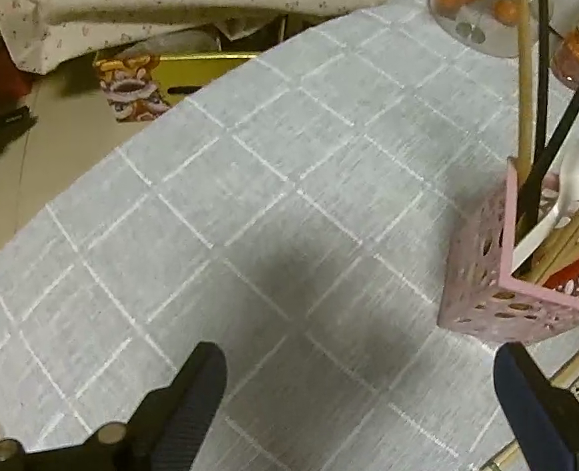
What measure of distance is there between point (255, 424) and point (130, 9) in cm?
53.1

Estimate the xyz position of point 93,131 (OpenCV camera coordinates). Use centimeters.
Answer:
(-33.6, -17.2, 62.0)

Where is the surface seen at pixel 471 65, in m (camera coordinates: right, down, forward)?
(0.178, -0.174, 0.358)

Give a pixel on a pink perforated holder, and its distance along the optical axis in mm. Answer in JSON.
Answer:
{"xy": [516, 282], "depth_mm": 163}

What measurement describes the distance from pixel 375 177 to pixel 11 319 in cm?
28.7

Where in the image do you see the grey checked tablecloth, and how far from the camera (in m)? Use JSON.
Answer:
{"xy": [257, 195], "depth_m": 0.284}

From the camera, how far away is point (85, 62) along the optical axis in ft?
2.246

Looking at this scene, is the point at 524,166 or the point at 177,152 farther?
the point at 177,152

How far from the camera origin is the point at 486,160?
30.9 centimetres

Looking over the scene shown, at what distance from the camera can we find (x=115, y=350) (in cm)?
23.7

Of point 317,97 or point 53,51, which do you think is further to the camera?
point 53,51

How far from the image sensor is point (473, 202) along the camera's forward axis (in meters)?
0.291

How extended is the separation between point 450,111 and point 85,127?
1.899 ft

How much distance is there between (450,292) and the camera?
24.3cm

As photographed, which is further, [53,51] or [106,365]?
[53,51]

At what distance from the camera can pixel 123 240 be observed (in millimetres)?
267

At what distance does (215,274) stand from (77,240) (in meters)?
0.108

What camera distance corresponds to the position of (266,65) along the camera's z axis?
0.337 meters

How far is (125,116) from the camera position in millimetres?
605
